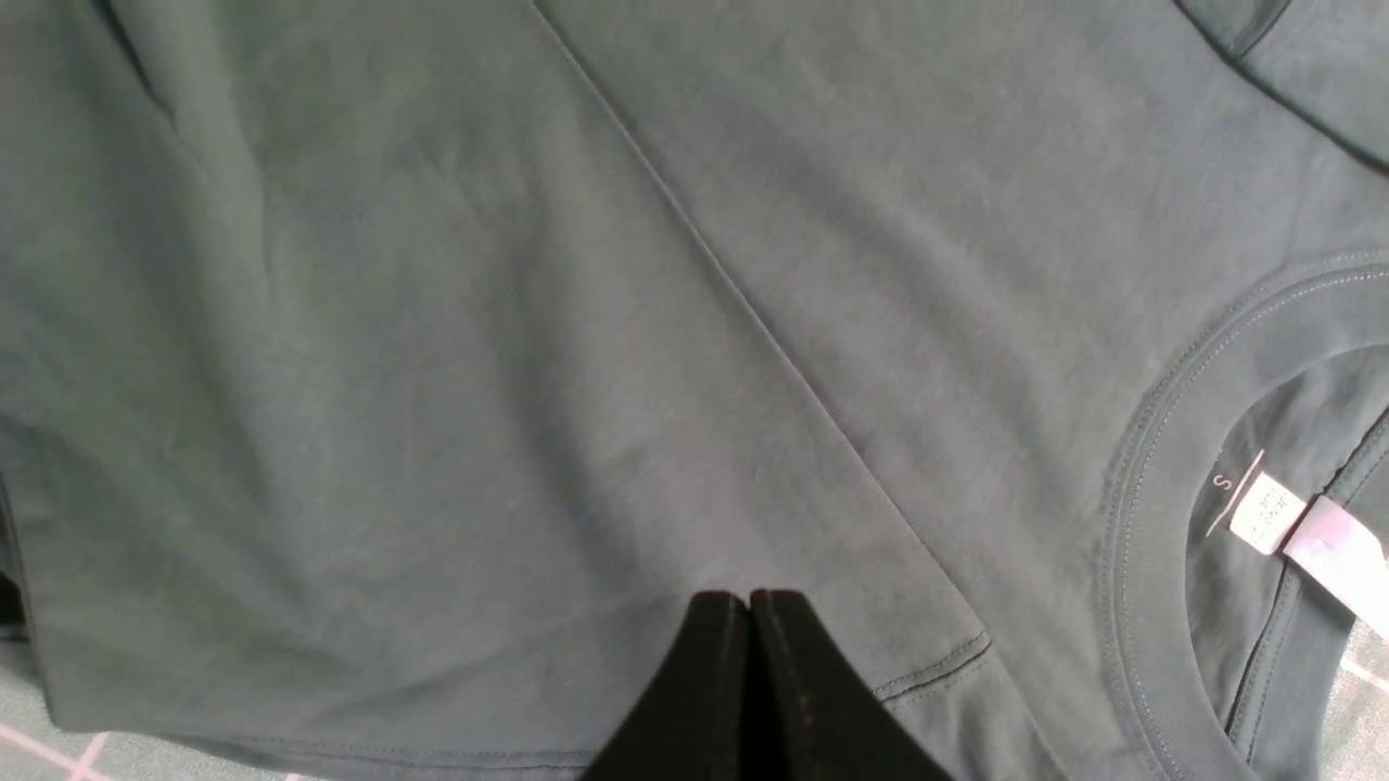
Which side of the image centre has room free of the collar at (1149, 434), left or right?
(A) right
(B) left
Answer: B
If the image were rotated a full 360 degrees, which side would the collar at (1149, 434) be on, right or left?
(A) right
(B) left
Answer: A
